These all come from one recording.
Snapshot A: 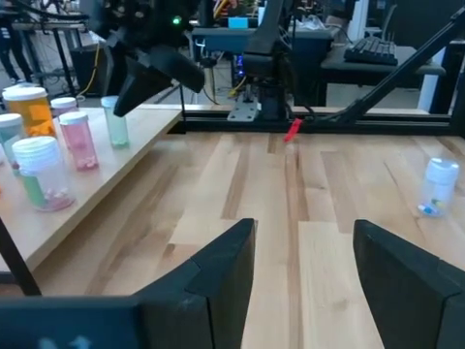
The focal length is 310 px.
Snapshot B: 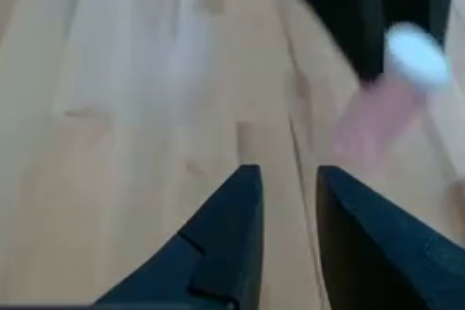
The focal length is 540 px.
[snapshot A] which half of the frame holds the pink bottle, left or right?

left

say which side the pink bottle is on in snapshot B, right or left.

right

